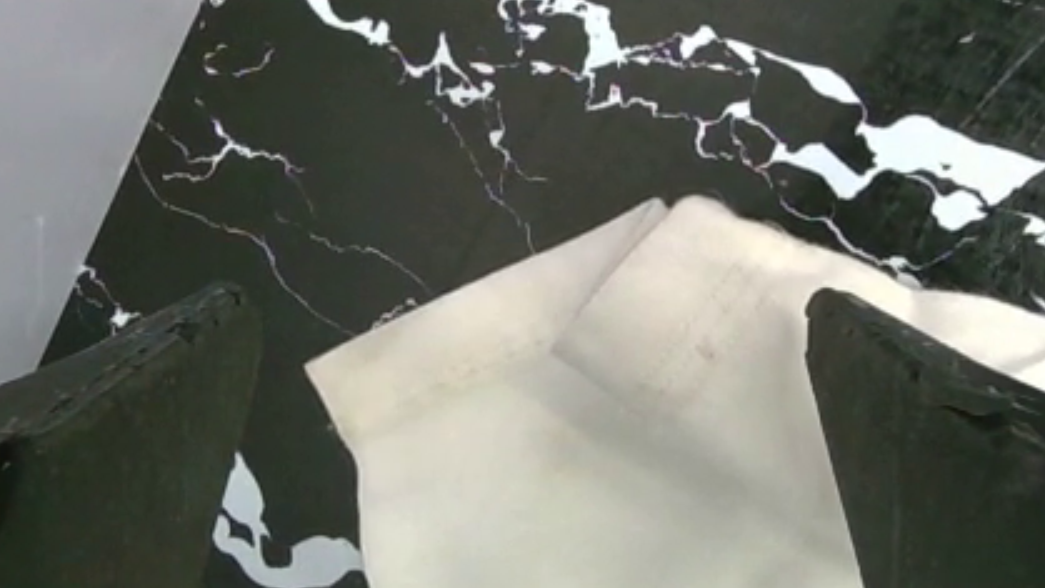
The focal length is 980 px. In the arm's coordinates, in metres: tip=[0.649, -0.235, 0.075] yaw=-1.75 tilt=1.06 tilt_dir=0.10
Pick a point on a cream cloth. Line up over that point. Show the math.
Cream cloth: pixel (608, 556)
Where the gripper would land: (647, 319)
Gap right in the image: about -0.008 m
Gap up in the image: about -0.047 m
Image right, in the arm's axes = (cos(yaw), sin(yaw)) = (cos(-1.75), sin(-1.75)) = (-0.178, -0.984)
Image up, in the arm's axes = (-sin(yaw), cos(yaw)) = (0.984, -0.178)
Move = gap right * image right + gap up * image up = -0.008 * (-0.178, -0.984) + (-0.047) * (0.984, -0.178) = (-0.045, 0.016) m
Goal = tip + move = (0.649, -0.235) + (-0.045, 0.016) = (0.604, -0.219) m
Distance to move = sqrt((-0.045)^2 + 0.016^2) = 0.048 m
Lined up before the move (within 0.02 m)? 0.048 >= 0.02, so no
